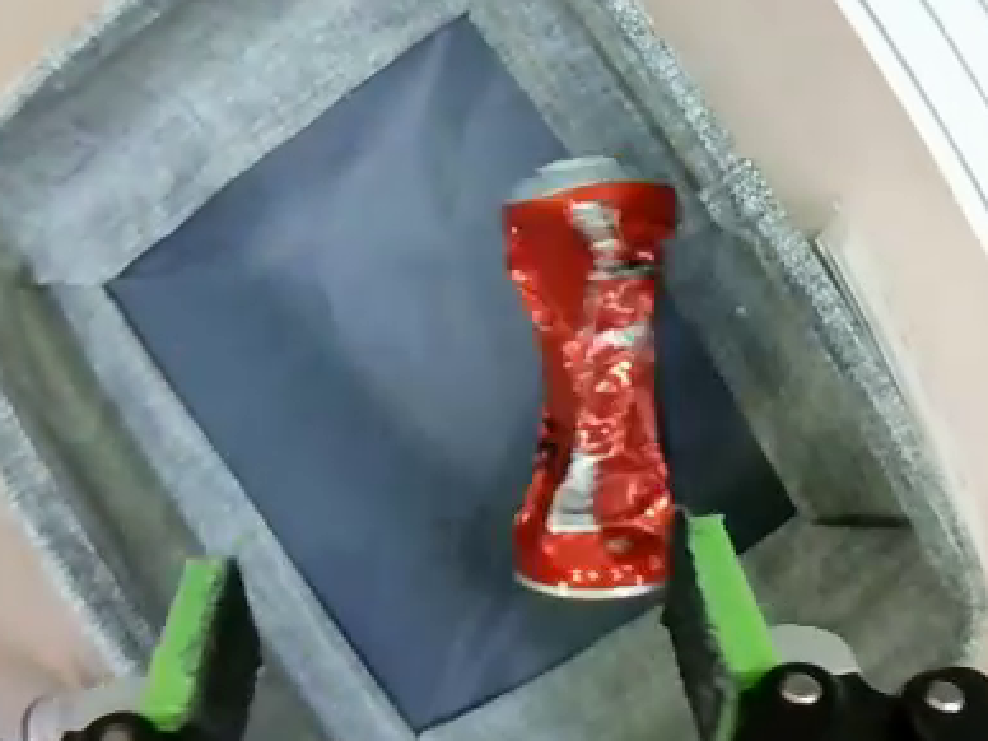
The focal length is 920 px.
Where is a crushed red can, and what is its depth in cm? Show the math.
Position in the image: (589, 225)
Edge pixels: (590, 159), (590, 597)
Span in the image = 597 - 159 = 438 px
Actual span ≈ 12.4 cm
Depth = focal length × actual span / span in the image = 920 × 12.4 / 438 = 26.0 cm
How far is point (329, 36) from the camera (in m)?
0.30
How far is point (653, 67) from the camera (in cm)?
21.3
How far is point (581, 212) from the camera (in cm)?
25.0
